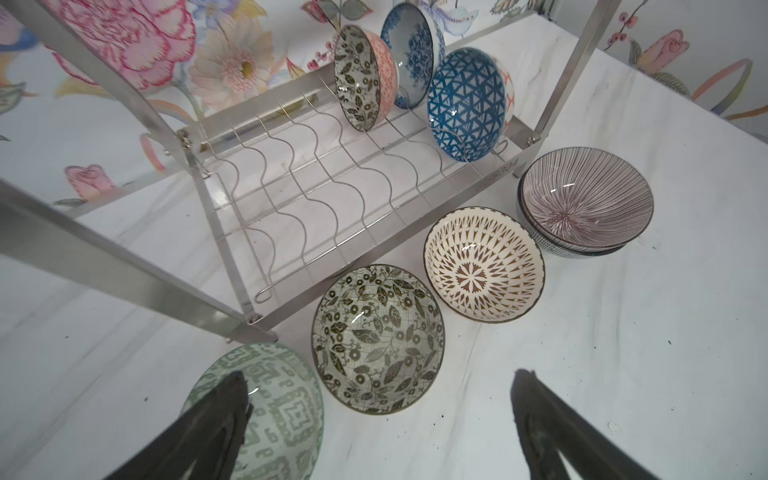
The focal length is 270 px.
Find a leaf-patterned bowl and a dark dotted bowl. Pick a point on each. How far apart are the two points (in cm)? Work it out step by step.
Leaf-patterned bowl: at (378, 338), depth: about 28.0 cm
Dark dotted bowl: at (540, 239), depth: about 27.4 cm
Difference across the image: about 19.0 cm
Depth difference = 28.0 - 27.4 = 0.6 cm
Straight-line distance = sqrt(difference across the image^2 + depth difference^2) = sqrt(19.0^2 + 0.6^2) = 19.0 cm
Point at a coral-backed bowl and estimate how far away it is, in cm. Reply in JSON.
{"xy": [357, 77], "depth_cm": 40.1}
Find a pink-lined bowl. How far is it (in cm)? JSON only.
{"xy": [586, 199], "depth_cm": 30.9}
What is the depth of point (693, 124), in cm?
40.4
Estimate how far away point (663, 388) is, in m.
0.26
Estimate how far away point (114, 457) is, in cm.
25.4
